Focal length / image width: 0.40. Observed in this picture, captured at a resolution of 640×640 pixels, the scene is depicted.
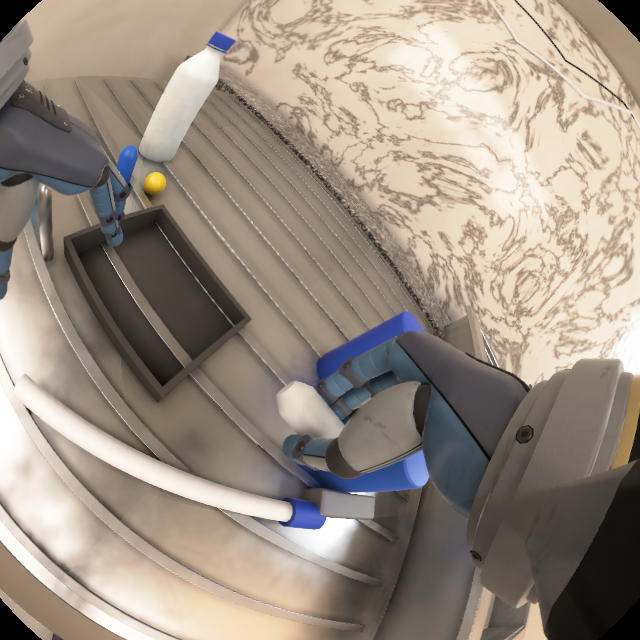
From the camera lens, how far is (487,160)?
63.8 centimetres

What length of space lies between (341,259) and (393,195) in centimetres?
50.2

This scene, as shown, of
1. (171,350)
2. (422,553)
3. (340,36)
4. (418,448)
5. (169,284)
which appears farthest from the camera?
(340,36)

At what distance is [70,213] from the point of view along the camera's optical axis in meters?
0.170

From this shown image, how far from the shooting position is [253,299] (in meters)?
0.322

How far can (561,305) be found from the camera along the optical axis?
73.1cm

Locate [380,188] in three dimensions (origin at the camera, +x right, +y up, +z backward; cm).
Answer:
(22.8, 49.4, -85.6)

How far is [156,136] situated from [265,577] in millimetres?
559

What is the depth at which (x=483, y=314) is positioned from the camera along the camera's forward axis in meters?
0.916

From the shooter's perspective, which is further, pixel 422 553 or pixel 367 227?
pixel 367 227

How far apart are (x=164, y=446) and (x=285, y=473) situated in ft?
0.427

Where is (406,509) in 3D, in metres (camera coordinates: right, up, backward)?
(0.145, -0.318, -0.329)

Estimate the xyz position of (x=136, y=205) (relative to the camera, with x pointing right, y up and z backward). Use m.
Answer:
(-0.233, 0.145, -0.243)

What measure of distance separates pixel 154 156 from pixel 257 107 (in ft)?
2.144

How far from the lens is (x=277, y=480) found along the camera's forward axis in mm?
227

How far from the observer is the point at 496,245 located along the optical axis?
0.772 meters

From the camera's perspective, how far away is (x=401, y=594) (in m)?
0.214

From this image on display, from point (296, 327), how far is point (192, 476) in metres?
0.229

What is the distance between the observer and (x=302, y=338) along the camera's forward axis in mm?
353

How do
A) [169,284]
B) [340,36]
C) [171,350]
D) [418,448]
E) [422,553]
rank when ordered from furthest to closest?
[340,36], [422,553], [169,284], [171,350], [418,448]

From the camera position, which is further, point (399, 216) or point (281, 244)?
point (399, 216)

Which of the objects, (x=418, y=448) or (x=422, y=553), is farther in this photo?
(x=422, y=553)

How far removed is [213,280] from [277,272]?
13.7cm
